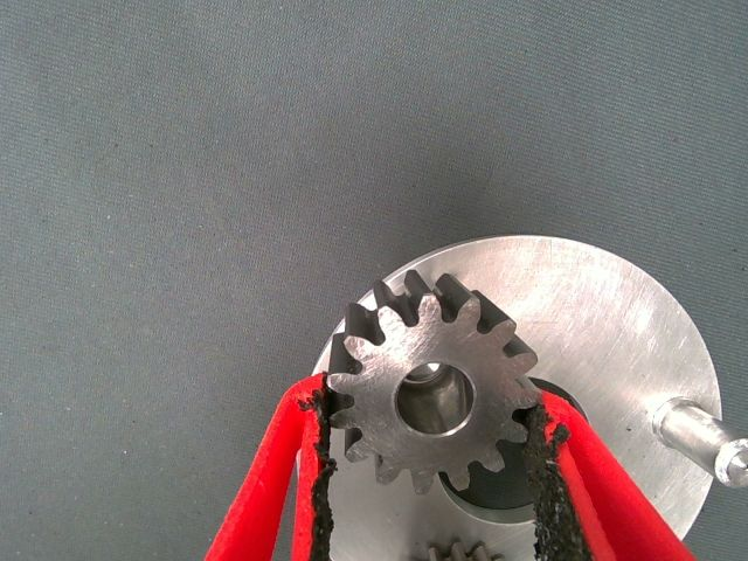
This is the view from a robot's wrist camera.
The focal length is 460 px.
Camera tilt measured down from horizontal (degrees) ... 81
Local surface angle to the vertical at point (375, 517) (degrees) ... 89
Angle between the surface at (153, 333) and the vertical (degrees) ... 90
